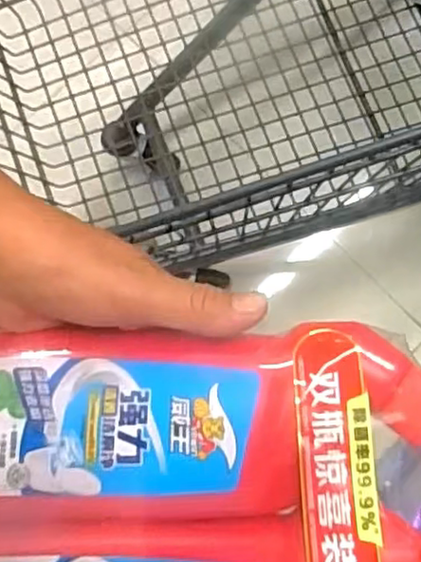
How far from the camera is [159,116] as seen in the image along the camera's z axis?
72.9cm

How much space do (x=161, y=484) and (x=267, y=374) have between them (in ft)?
0.222

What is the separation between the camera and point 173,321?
0.300 metres

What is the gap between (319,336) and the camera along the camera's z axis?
305mm

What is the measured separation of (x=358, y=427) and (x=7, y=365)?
0.551 feet

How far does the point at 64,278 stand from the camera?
29.0cm

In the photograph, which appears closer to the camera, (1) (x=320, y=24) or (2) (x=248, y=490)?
(2) (x=248, y=490)

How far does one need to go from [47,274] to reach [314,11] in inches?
24.01

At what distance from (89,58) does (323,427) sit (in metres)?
0.588

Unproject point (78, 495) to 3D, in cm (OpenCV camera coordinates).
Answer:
(-5.7, 9.3, 31.1)

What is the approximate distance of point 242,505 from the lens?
0.993 feet

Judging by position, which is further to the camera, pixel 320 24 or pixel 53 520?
pixel 320 24

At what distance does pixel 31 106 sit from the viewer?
28.91 inches

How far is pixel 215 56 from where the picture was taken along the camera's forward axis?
74.7cm

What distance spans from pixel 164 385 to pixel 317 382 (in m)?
0.071

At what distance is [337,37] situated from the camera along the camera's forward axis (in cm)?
75.9

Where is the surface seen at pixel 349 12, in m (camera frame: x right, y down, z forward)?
(0.178, -0.343, 0.767)

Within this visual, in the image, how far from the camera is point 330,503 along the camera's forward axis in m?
0.292

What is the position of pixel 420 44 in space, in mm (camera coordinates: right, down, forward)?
(268, -301, 760)

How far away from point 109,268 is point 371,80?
568 mm
